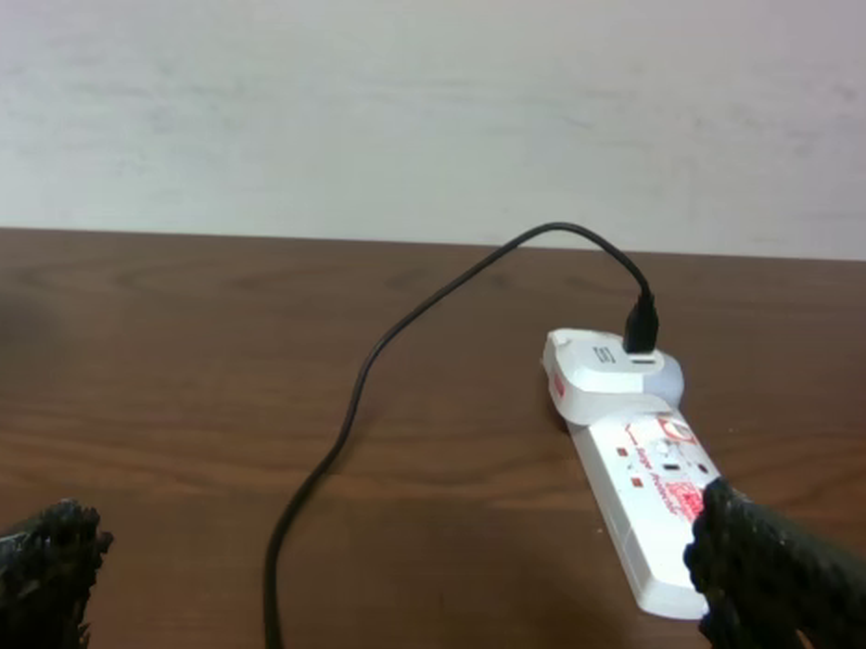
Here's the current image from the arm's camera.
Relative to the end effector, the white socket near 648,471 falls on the right.
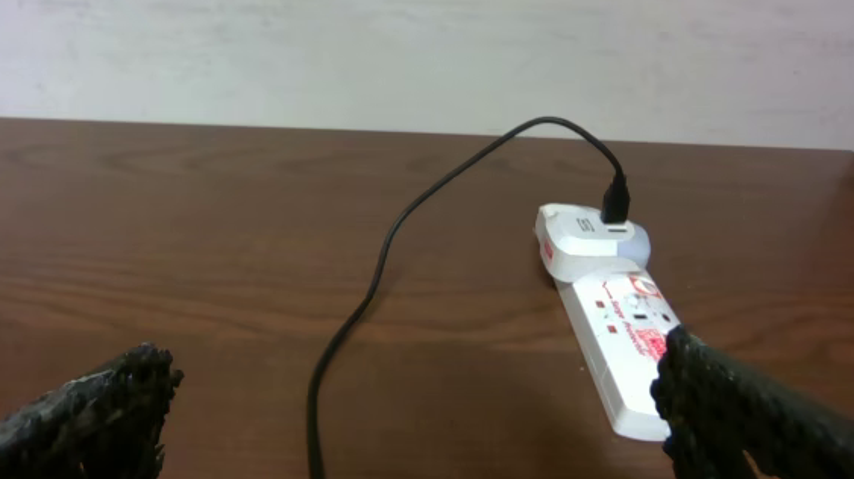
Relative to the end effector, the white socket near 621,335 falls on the right.
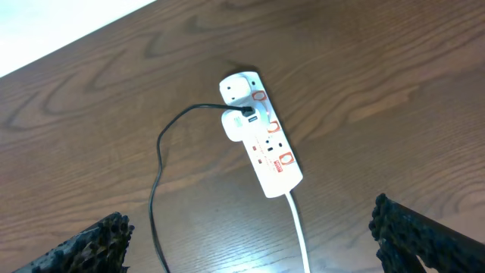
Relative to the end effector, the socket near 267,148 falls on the right.
